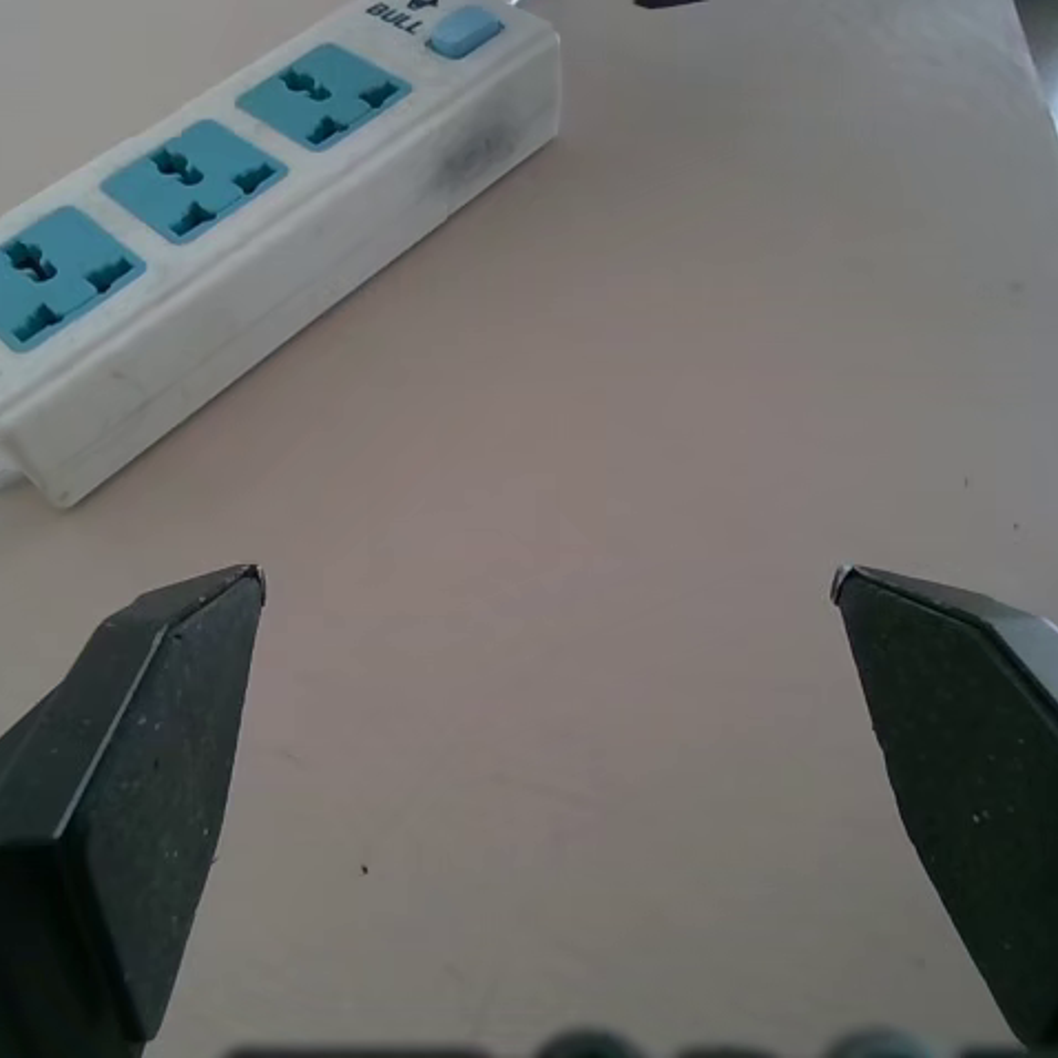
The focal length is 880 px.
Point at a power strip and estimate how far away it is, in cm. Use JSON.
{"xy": [83, 322], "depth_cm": 19.0}
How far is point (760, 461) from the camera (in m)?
0.201
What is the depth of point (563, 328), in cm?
22.5
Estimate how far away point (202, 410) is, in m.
0.221
